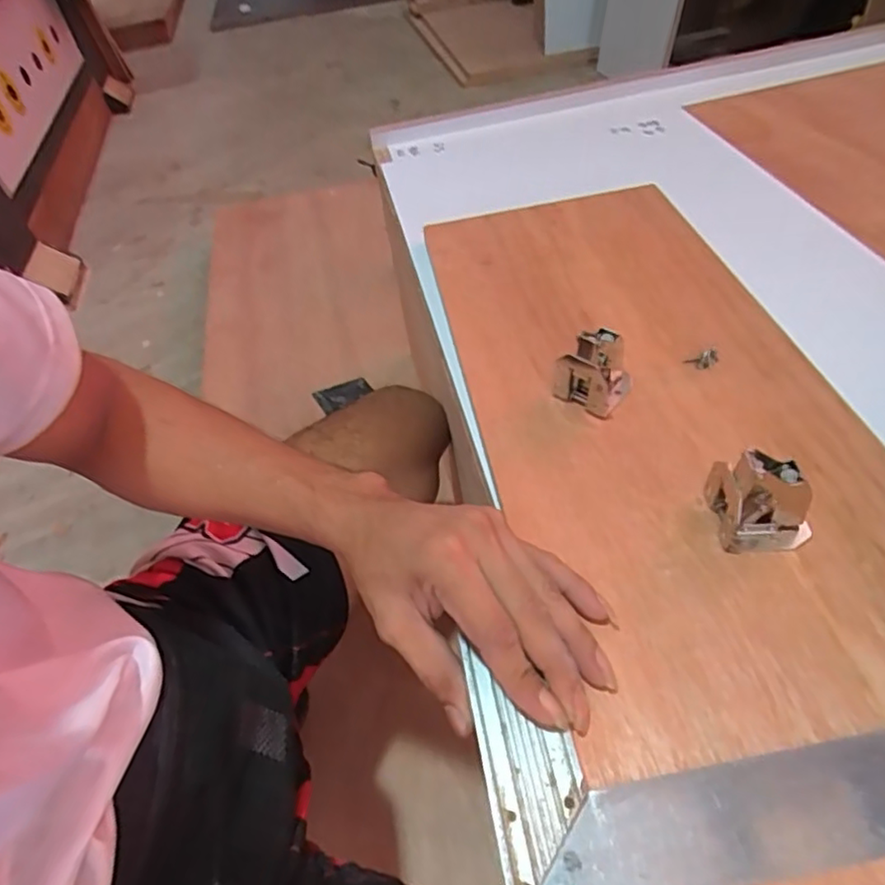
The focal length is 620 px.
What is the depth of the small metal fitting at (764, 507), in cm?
34.0
